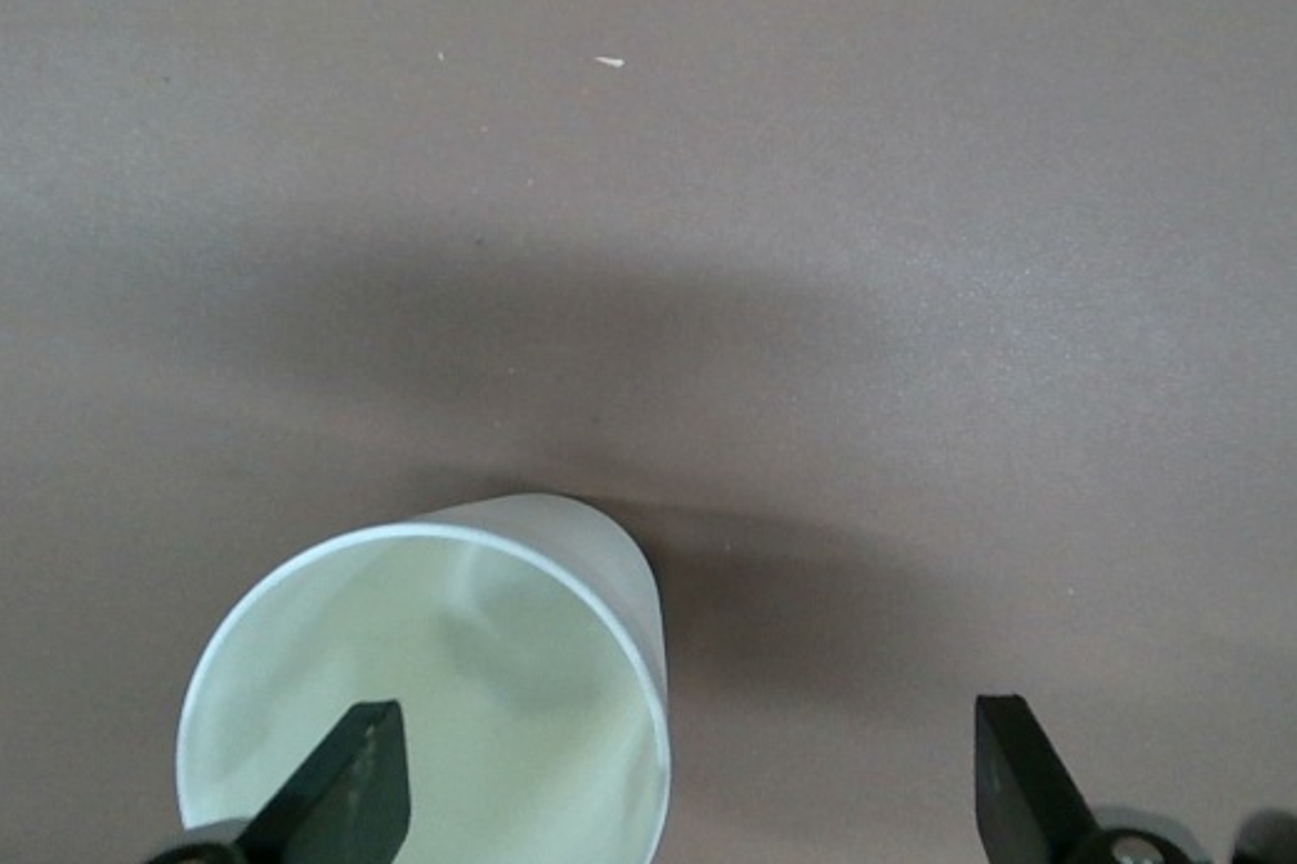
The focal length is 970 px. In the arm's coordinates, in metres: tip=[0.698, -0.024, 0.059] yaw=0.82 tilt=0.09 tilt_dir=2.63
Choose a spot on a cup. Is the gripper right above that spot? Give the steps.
Cup: at (501, 616)
Where the gripper would land: (689, 710)
Offset right in the picture ≈ -0.050 m
Offset up in the picture ≈ -0.001 m
Picture right, in the arm's axes = (cos(yaw), sin(yaw)) = (cos(0.82), sin(0.82)) = (0.682, 0.731)
Picture up, in the arm's axes = (-sin(yaw), cos(yaw)) = (-0.731, 0.682)
Move = offset right × picture right + offset up × picture up = -0.050 × (0.682, 0.731) + (-0.001) × (-0.731, 0.682) = (-0.033, -0.037) m
Target = tip + move = (0.698, -0.024) + (-0.033, -0.037) = (0.665, -0.061) m
Length of the move = √((-0.033)² + (-0.037)²) = 0.050 m
Lined up (within 0.02 m)? 0.050 ≥ 0.02, so no
